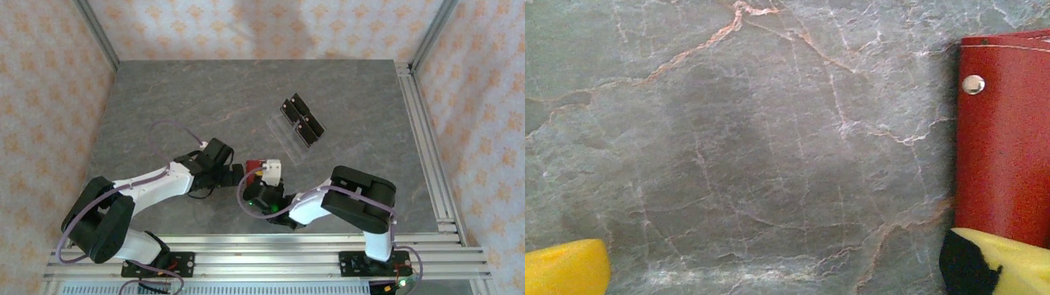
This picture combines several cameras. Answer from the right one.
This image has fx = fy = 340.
the snap stud at (972, 83) horizontal offset from tool tip (centimetres; use signs: + is left): -6.7
the snap stud at (972, 83) along-axis distance ahead of gripper (centimetres): 4.0
the snap stud at (972, 83) offset above or below gripper aim (wrist camera) (centimetres; positive means down): -3.4
